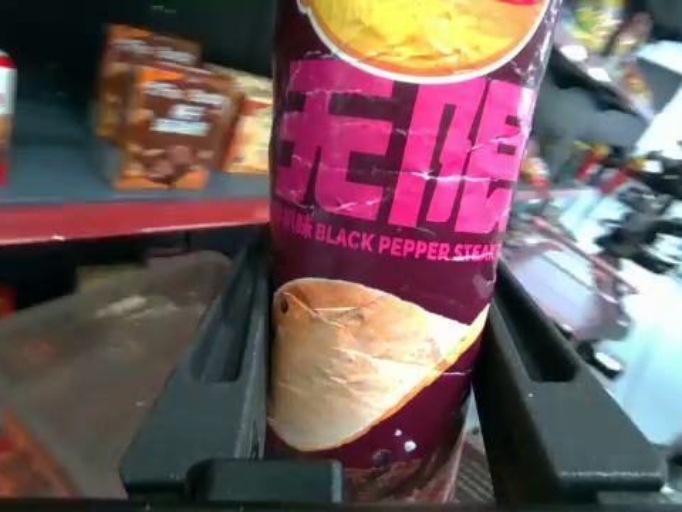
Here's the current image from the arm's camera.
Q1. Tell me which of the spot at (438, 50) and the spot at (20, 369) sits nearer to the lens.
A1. spot at (438, 50)

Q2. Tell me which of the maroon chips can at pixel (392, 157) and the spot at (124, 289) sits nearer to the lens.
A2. maroon chips can at pixel (392, 157)

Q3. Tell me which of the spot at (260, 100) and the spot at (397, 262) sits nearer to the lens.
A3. spot at (397, 262)

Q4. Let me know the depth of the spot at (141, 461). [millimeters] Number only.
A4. 66

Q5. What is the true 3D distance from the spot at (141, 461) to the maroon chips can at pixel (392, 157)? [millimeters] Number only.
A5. 60

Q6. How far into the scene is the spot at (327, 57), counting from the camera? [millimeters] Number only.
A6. 75

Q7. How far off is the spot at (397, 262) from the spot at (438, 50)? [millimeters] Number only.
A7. 35

